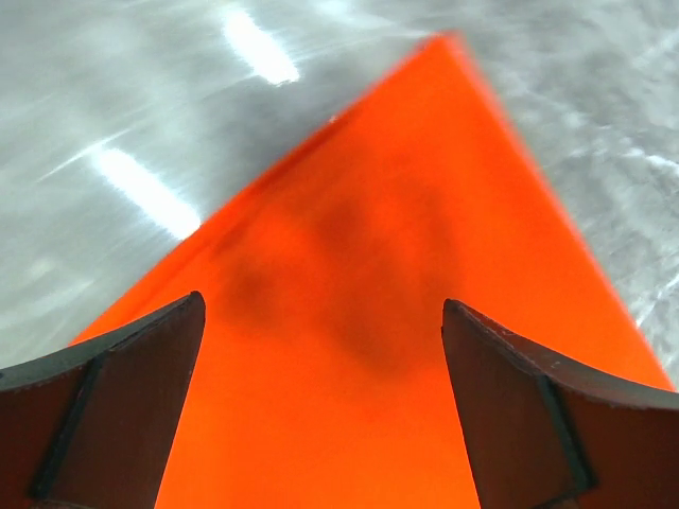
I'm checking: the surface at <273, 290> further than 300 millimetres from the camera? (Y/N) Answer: N.
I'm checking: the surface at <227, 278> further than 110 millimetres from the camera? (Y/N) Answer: Y.
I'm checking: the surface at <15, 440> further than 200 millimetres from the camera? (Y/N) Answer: N.
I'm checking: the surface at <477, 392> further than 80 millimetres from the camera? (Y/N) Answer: Y.
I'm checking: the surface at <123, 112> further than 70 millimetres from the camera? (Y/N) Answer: Y.
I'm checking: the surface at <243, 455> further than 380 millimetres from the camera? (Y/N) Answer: N.
